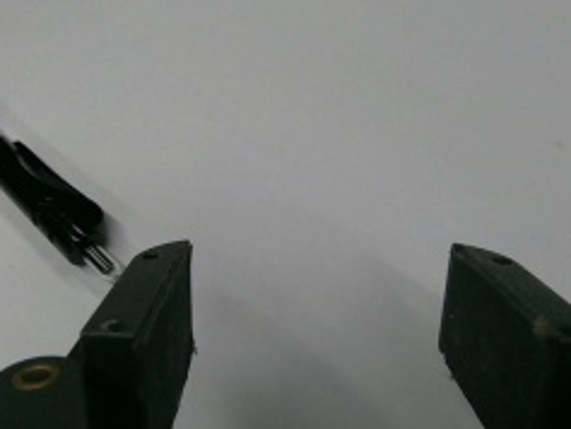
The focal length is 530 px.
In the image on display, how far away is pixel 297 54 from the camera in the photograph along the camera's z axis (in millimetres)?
194

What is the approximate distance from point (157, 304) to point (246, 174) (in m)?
0.090

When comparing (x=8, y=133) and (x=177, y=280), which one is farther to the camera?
(x=8, y=133)

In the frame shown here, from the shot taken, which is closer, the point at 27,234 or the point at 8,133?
the point at 27,234

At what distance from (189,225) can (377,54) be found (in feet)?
0.319

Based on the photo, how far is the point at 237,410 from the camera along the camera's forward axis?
0.398 ft

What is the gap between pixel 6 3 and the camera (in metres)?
0.207

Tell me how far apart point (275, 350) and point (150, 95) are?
0.329ft

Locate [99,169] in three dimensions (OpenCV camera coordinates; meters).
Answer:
(-0.058, -0.014, 0.161)

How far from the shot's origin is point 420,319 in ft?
0.448

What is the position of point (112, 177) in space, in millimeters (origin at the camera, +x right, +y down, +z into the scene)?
(-53, -11, 159)

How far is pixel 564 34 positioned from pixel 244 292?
16.1 cm

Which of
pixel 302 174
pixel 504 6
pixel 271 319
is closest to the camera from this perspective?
pixel 271 319

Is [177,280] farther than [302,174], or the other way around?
[302,174]

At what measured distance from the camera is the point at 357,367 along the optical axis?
128 mm

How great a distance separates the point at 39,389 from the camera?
0.061 meters

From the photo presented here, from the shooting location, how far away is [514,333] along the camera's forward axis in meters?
0.076

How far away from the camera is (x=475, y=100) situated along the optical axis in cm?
18.3

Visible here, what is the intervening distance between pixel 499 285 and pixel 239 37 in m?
0.149

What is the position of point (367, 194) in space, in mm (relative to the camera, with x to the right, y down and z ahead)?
(24, -6, 159)

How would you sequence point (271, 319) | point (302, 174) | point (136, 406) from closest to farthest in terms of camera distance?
1. point (136, 406)
2. point (271, 319)
3. point (302, 174)

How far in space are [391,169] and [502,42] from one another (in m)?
0.078

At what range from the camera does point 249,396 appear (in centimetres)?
12.3
